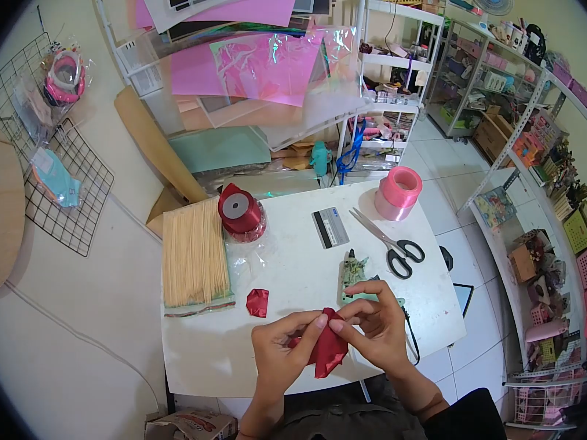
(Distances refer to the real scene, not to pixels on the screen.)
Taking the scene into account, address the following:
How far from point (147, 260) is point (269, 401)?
2.860 feet

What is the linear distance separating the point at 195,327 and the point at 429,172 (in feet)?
5.17

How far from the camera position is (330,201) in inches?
18.60

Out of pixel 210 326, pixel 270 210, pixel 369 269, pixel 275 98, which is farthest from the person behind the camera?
pixel 275 98

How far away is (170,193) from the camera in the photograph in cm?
111.2

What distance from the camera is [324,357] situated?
204 millimetres

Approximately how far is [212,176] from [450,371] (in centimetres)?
177.0

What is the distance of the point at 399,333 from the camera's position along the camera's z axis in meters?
0.19

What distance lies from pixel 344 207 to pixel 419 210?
6.80 inches

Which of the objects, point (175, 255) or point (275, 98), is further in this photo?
point (275, 98)

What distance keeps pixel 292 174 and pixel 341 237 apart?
1.00 m

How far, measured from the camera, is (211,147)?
1.04 m

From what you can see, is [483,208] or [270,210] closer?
[270,210]

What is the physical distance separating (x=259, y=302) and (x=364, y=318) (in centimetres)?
20.7

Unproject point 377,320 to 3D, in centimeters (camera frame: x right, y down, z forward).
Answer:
(9.1, 11.1, 21.9)

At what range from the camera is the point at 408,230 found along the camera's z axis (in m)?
0.43

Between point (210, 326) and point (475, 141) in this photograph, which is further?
point (475, 141)

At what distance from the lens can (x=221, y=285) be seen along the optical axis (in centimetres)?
38.9

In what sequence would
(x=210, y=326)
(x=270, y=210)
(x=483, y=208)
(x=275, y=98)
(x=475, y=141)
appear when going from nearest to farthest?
(x=210, y=326), (x=270, y=210), (x=275, y=98), (x=483, y=208), (x=475, y=141)

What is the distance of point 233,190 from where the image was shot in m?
0.40

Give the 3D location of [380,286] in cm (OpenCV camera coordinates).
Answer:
(8.6, 6.7, 20.7)

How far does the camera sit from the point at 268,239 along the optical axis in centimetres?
43.9

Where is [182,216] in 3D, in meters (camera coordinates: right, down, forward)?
(-0.246, -0.007, 0.457)
